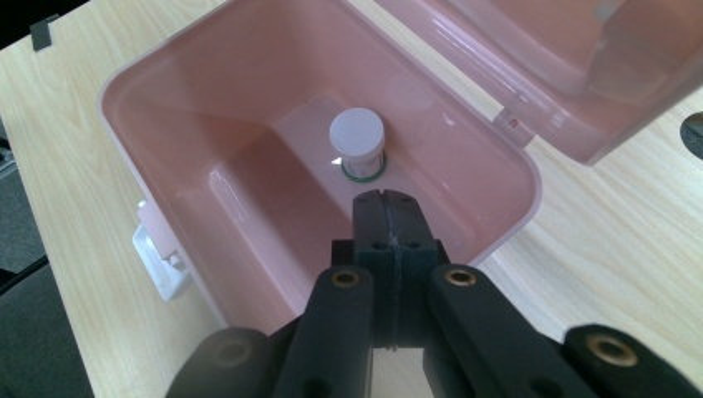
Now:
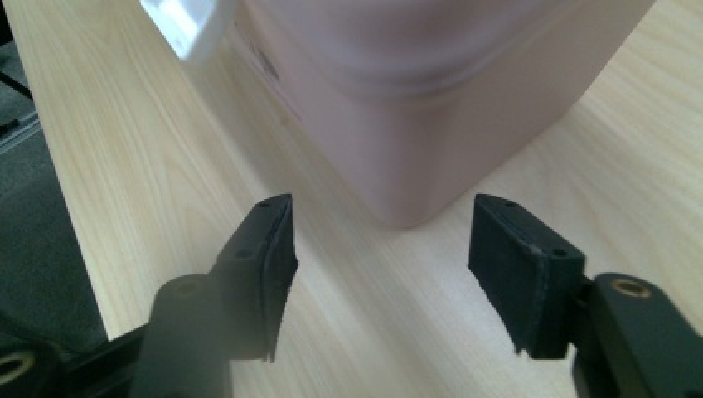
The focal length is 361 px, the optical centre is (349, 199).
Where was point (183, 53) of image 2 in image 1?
[165, 297]
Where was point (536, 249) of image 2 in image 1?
on the gripper
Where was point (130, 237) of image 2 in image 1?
[127, 364]
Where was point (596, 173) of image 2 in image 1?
hidden
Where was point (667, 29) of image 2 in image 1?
[546, 191]
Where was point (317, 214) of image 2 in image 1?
hidden
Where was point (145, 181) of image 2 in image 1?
[137, 313]
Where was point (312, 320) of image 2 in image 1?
out of view
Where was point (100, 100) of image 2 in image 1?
[96, 232]
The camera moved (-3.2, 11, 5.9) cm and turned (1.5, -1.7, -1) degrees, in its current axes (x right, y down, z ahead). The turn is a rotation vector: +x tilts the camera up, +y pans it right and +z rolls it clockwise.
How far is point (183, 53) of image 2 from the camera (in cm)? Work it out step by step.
In image 1: (165, 297)
Lens distortion: small
With the camera's turn undone = (165, 297) rotated by (-1.5, 1.7, 1) degrees = (175, 303)
Disparity in y = 303 - 53 = 250 px
Pixels from centre = 303 - 199 = 104 px
Depth = (focal length × move down - pixels from centre × move ahead) / disparity = (361 × 11 - 104 × 5.9) / 250 = (3971 - 613.6) / 250 = 3357.4 / 250 = 13.4 cm
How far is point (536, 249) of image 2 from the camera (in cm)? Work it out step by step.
In image 1: it moves with the camera, so can't triangulate
Estimated depth ≈ 7.1 cm
